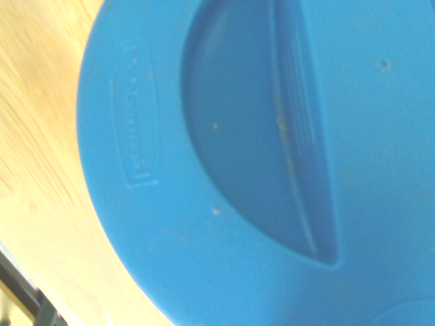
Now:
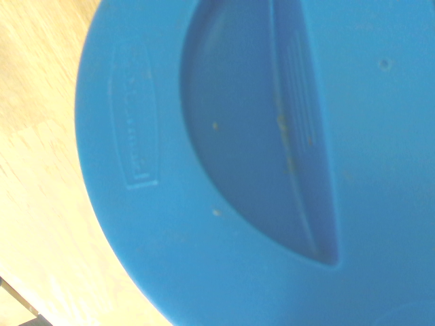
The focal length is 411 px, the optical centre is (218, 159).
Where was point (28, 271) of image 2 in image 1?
[85, 313]
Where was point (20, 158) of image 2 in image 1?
[87, 191]
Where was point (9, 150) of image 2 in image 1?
[78, 184]
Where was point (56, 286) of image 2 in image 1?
out of view
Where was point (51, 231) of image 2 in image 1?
[110, 267]
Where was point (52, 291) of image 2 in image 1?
out of view
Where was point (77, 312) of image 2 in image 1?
out of view
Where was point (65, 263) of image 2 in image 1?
[121, 304]
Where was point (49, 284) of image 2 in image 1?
out of view
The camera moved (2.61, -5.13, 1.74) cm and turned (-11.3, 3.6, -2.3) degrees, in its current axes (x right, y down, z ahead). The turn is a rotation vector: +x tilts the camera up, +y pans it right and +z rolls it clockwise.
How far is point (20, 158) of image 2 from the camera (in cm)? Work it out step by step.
Match in image 1: (87, 191)
Lens distortion: small
With the camera's turn undone = (87, 191) rotated by (11.3, -3.6, 2.3) degrees = (57, 103)
Disparity in y = 103 - 158 = -55 px
Pixels from centre = 103 - 159 = -56 px
Depth = (focal length * move down - pixels from centre * move ahead) / disparity = (411 * (-5.13) - (-56) * 1.74) / (-55) = (-2108.43 - (-97.44)) / (-55) = -2010.99 / (-55) = 36.6 cm
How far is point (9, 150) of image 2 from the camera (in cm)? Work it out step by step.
Match in image 1: (78, 184)
Lens distortion: small
With the camera's turn undone = (78, 184) rotated by (11.3, -3.6, 2.3) degrees = (48, 96)
Disparity in y = 96 - 150 = -54 px
Pixels from centre = 96 - 159 = -63 px
Depth = (focal length * move down - pixels from centre * move ahead) / disparity = (411 * (-5.13) - (-63) * 1.74) / (-54) = (-2108.43 - (-109.62)) / (-54) = -1998.81 / (-54) = 37.0 cm
